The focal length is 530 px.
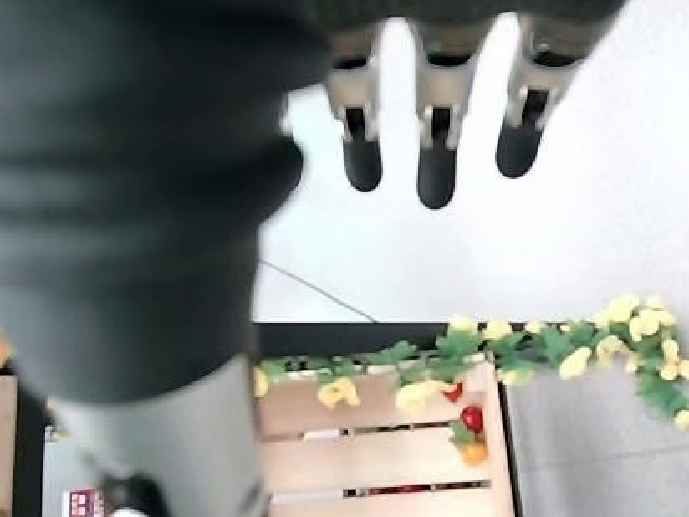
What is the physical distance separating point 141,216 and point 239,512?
0.10m

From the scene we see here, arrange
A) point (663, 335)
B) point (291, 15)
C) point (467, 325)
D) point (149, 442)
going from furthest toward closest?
point (663, 335)
point (467, 325)
point (149, 442)
point (291, 15)

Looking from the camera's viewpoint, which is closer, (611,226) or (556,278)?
(611,226)

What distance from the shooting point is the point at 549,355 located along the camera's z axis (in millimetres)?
545

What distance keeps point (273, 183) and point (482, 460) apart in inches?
22.71

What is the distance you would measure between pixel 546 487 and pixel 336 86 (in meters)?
0.93

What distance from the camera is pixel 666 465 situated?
2.283 feet

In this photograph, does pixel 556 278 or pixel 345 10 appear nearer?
pixel 345 10

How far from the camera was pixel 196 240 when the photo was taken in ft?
0.23

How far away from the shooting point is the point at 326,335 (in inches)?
18.03

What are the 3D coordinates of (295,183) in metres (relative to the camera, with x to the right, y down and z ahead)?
(-0.007, -0.011, 0.079)

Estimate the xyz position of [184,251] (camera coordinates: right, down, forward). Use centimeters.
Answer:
(-2.1, -0.1, 7.2)

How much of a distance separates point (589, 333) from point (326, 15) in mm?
602

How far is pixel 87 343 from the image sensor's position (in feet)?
0.27

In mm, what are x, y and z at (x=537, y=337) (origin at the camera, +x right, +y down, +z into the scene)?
(206, 84, 553)

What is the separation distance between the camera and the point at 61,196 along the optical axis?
0.06m

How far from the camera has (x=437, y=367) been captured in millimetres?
497

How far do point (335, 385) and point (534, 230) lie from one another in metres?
0.69

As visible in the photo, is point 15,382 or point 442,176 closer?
point 442,176

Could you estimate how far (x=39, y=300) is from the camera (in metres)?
0.07

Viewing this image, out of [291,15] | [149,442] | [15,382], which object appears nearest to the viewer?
[291,15]

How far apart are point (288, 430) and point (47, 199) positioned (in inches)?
24.00

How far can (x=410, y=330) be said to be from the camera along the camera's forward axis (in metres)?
0.50
